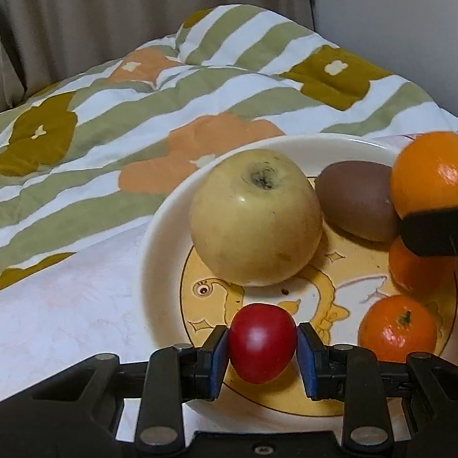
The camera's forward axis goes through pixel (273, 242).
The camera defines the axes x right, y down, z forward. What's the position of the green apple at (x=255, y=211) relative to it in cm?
[-0.4, -1.9, 16.5]
